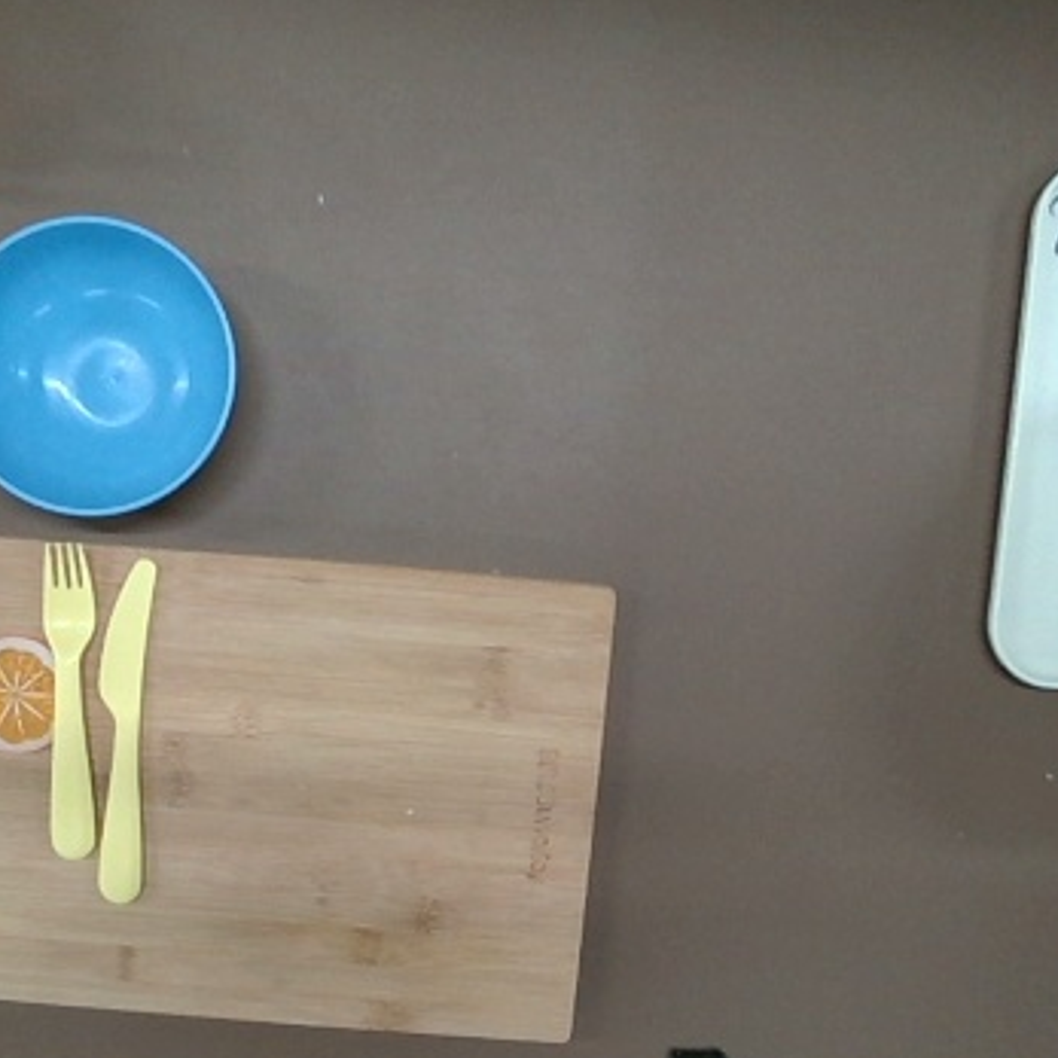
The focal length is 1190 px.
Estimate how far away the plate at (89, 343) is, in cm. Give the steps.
True size ~ 13.7 cm
Opposite edges: (86, 218), (86, 516)
Size in pixels = 516 - 218 = 298 px
Distance = focal length * true size / size in pixels = 1190 * 13.7 / 298 = 54.7 cm
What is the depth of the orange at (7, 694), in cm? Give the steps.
True size ~ 5.5 cm
Opposite edges: (7, 638), (7, 748)
Size in pixels = 748 - 638 = 110 px
Distance = focal length * true size / size in pixels = 1190 * 5.5 / 110 = 59.5 cm
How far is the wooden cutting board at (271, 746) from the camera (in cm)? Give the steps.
True size ~ 23.7 cm
Opposite edges: (251, 1020), (286, 561)
Size in pixels = sqrt((286 - 251)**2 + (1020 - 561)**2) = 460 px
Distance = focal length * true size / size in pixels = 1190 * 23.7 / 460 = 61.3 cm
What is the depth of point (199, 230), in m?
0.59
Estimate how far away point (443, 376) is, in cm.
59.5
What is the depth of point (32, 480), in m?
0.56
